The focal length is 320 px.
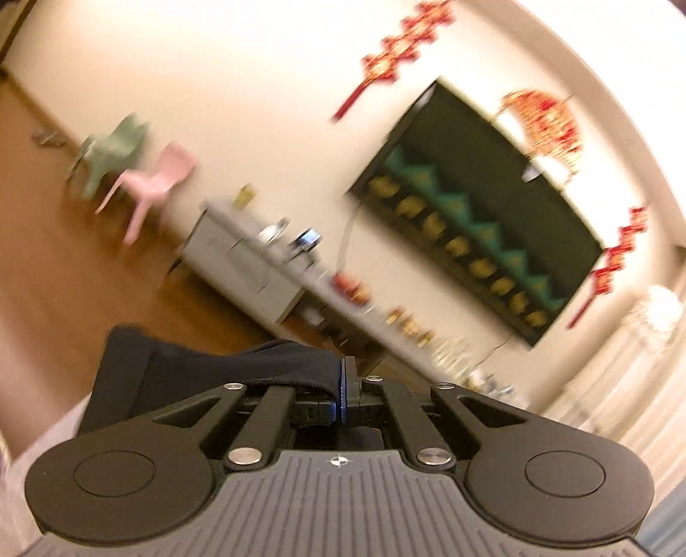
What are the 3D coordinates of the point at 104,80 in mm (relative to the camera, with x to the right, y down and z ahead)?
(-1768, -1558, 1552)

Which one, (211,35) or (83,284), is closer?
(83,284)

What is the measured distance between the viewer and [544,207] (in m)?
1.500

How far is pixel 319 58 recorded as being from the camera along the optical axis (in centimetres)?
149.7

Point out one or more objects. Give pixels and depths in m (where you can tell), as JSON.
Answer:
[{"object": "long low cabinet", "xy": [253, 266], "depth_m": 1.470}, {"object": "dark navy garment", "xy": [206, 369]}, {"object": "pink chair", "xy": [154, 184], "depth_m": 1.624}, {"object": "green chair", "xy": [116, 150], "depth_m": 1.529}]

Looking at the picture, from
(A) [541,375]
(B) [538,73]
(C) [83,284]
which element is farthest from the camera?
(A) [541,375]

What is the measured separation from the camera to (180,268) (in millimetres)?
1669

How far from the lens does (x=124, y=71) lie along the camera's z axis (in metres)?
1.537

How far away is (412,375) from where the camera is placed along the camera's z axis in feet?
5.085

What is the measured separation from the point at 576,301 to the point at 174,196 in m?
2.710

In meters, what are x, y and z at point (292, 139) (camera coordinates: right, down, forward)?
(-0.249, -0.811, 1.642)

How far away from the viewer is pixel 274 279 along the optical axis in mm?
1476

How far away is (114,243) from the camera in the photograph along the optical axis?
1.395m

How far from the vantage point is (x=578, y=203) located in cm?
156.1

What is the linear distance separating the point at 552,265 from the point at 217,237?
1.850 m

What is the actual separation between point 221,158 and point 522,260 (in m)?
1.834

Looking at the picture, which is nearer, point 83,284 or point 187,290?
point 83,284

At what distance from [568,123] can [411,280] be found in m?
1.493
